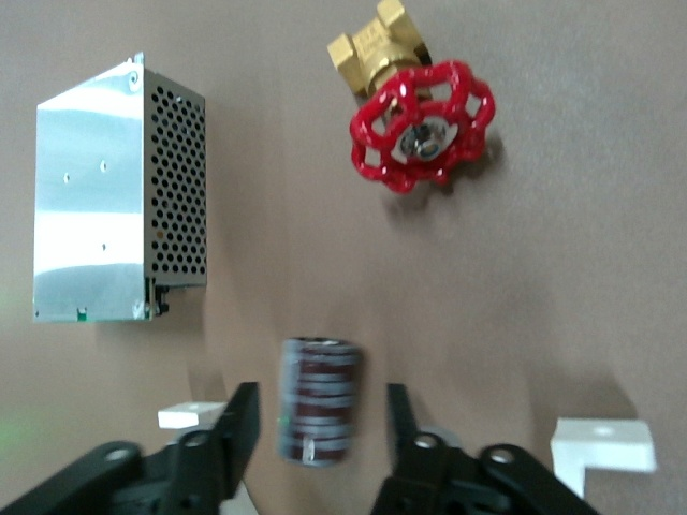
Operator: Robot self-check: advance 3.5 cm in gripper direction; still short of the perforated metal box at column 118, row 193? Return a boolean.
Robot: true
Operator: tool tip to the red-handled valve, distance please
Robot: 11.6 cm
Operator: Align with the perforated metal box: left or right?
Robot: left
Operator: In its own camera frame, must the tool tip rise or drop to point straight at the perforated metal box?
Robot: up
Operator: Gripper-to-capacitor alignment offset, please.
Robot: 0.1 cm left, 0.8 cm up
